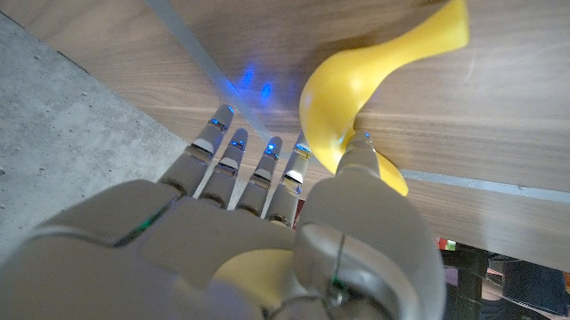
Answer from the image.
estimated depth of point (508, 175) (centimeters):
15.0
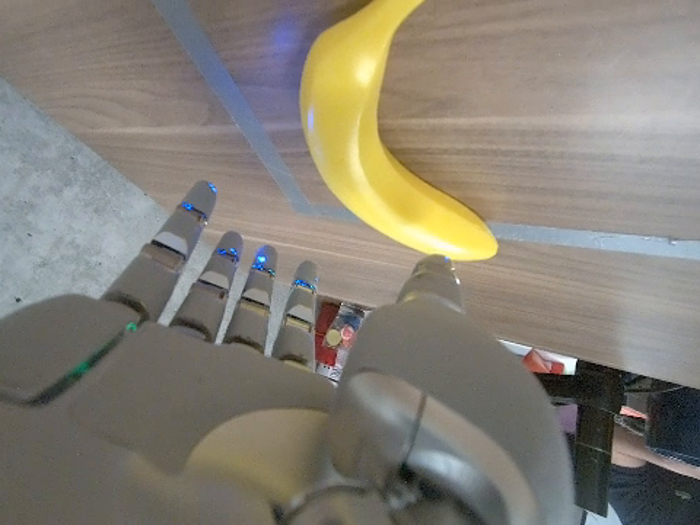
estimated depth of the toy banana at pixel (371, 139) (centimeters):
15.9
